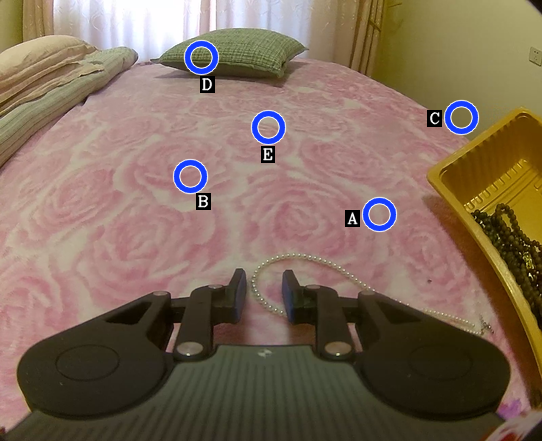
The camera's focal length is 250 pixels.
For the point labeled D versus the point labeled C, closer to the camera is the point labeled D.
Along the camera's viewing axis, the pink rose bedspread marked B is 253 millimeters out.
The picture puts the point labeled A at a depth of 225 millimeters.
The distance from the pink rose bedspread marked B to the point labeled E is 171 millimeters.
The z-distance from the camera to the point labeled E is 371 millimeters.
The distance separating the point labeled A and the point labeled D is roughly 683 millimeters.
